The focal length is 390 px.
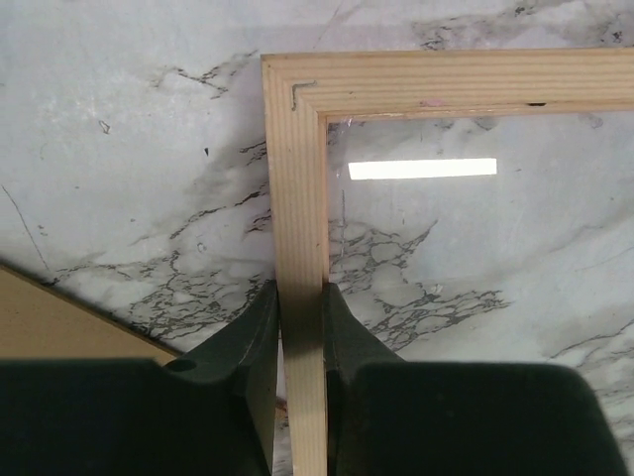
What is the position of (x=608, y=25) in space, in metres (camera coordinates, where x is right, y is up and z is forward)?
(0.100, 0.075, 0.134)

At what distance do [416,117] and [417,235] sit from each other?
0.045m

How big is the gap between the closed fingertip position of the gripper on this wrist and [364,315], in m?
0.033

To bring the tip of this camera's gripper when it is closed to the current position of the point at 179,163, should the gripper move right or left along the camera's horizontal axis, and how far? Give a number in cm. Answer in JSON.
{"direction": "left", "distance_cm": 4.1}

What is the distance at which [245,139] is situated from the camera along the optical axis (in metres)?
0.131

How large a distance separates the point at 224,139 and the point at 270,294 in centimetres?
5.4

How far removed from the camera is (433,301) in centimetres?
16.9

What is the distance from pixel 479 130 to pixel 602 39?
51 mm

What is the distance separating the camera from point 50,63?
0.114 m

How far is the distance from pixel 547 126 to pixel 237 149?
0.378 feet

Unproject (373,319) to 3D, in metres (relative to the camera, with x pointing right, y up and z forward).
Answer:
(0.023, -0.033, 0.168)

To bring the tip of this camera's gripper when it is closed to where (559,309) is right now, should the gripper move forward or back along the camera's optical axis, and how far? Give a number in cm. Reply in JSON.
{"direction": "forward", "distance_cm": 3.3}

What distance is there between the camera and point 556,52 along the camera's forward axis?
0.114 metres

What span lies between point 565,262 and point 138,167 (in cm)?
17.8

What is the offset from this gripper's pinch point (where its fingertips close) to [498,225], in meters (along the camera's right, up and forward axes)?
(0.080, 0.026, 0.010)

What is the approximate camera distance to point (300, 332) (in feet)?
0.457

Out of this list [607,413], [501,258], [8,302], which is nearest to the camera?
[8,302]

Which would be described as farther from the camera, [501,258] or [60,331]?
[501,258]

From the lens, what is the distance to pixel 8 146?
121 millimetres

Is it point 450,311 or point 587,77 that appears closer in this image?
point 587,77

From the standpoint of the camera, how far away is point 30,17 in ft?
0.359

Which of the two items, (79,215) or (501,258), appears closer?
(79,215)

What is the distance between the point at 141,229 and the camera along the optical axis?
0.138 metres

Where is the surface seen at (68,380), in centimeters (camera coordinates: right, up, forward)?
(-2.1, -1.2, 3.2)

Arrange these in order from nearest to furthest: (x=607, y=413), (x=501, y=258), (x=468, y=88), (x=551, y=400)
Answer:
(x=551, y=400) < (x=468, y=88) < (x=501, y=258) < (x=607, y=413)

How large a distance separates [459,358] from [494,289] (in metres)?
0.039

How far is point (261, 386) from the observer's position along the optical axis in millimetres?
82
